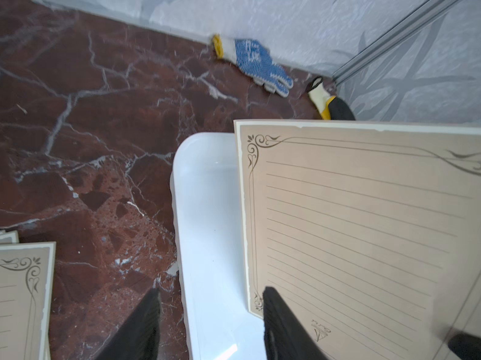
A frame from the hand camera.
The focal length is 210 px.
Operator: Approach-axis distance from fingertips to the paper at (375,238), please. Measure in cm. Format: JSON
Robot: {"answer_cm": 5.3}
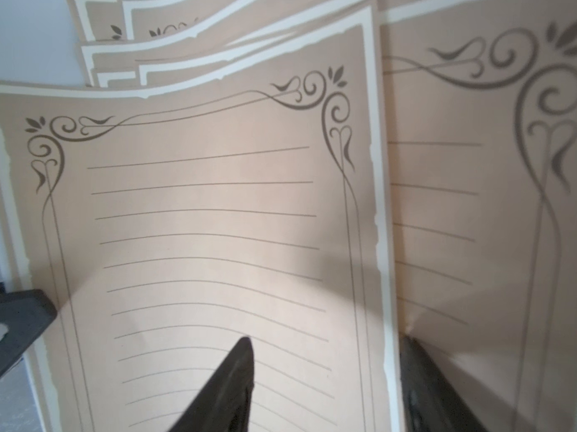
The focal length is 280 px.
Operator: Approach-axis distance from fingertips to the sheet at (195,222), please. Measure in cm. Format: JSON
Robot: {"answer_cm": 5.1}
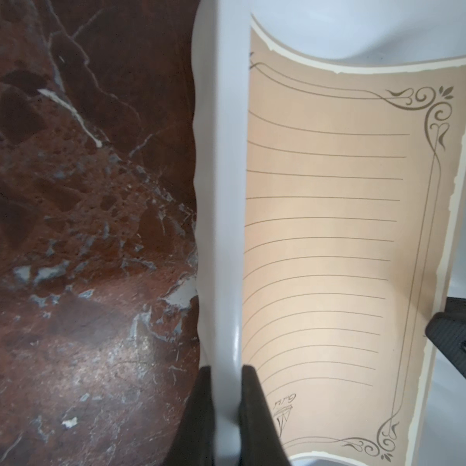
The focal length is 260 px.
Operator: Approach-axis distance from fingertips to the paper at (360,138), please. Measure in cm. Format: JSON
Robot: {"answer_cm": 9.6}
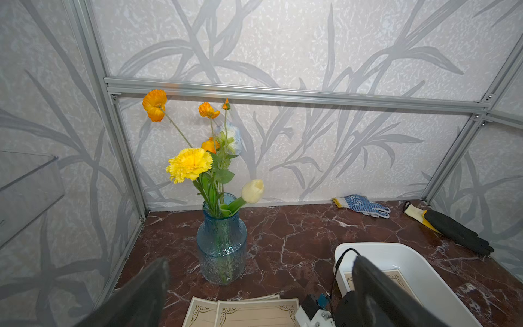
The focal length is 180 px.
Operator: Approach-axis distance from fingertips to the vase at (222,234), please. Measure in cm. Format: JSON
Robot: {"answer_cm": 22.8}
